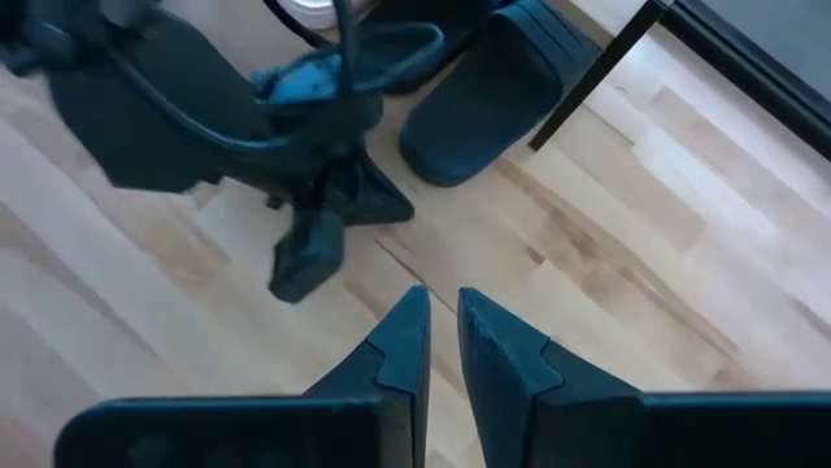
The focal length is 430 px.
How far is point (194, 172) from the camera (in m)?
0.20
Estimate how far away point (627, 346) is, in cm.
35.2
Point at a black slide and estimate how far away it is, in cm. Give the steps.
Position in the image: (521, 69)
Opposite edges: (457, 67), (531, 129)
Span in the image = √((531 - 457)² + (129 - 67)²) = 97 px
Actual span ≈ 8.2 cm
Depth = focal length · actual span / span in the image = 430 · 8.2 / 97 = 36.4 cm
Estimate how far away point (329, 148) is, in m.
0.24
